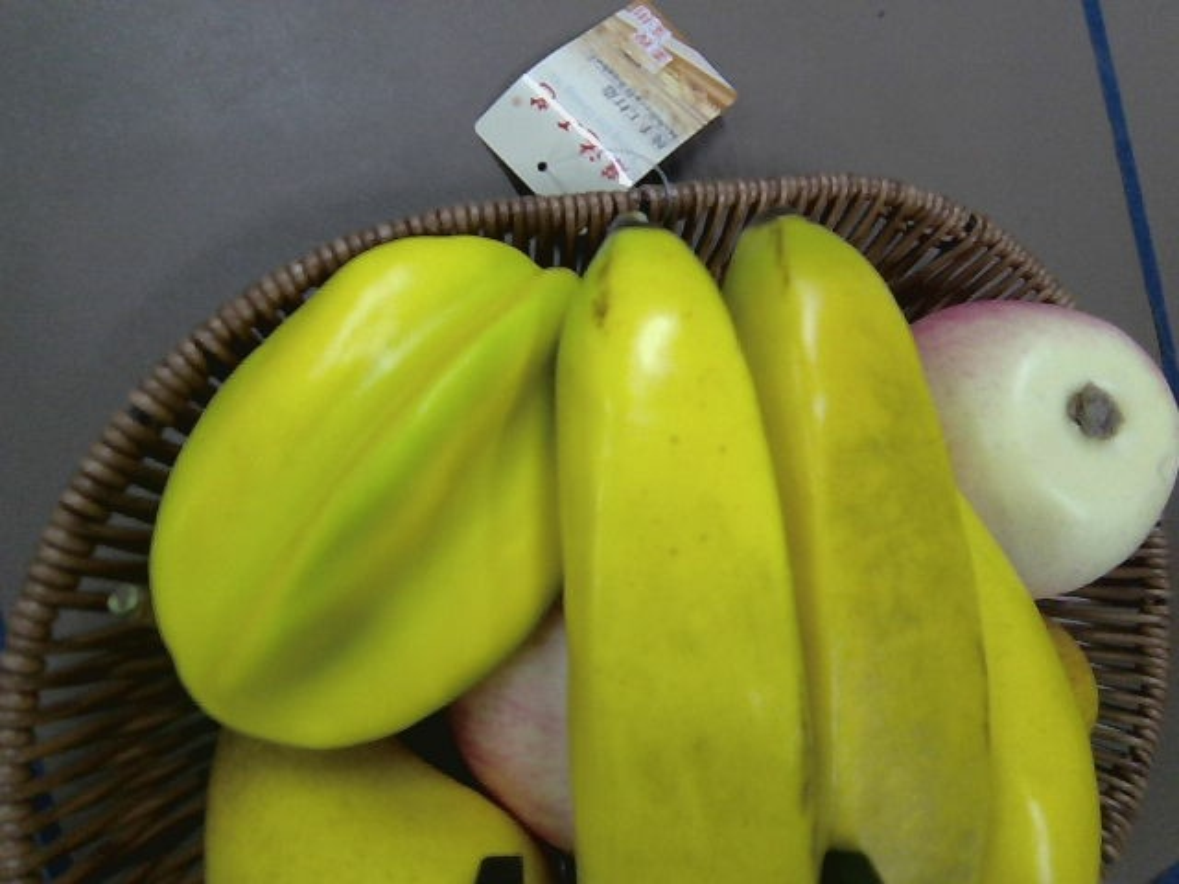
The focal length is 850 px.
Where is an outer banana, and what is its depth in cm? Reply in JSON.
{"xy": [684, 590], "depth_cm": 12.1}
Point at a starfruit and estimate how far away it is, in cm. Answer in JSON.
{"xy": [360, 496], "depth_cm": 13.8}
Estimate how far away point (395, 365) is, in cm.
14.4
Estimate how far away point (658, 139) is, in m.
0.241
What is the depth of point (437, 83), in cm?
22.9
